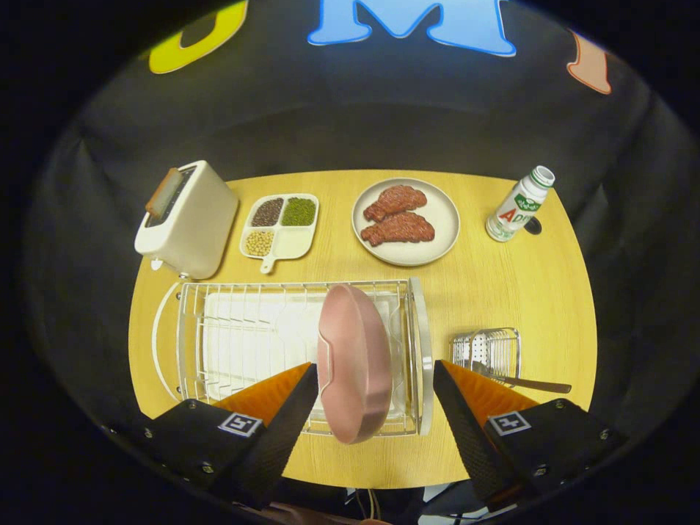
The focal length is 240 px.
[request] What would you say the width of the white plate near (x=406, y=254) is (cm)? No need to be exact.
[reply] 20 cm
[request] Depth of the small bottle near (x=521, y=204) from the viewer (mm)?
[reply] 317 mm
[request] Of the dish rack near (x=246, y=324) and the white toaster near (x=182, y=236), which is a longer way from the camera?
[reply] the dish rack
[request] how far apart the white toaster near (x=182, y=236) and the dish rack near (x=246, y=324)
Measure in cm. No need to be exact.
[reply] 21 cm
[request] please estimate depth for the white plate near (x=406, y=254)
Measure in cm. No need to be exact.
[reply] 41 cm
